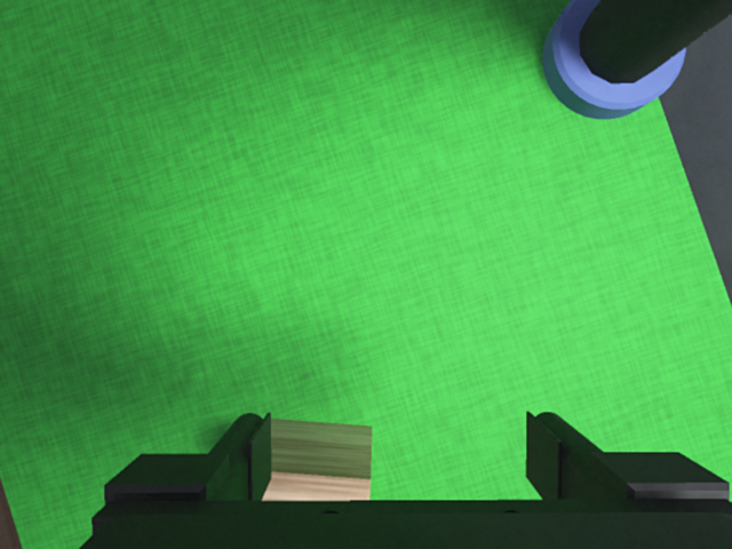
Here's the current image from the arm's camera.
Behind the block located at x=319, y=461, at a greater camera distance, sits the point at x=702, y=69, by 21.2 centimeters.
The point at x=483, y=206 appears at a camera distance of 28.1 centimeters.
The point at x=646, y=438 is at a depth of 27.6 centimeters.
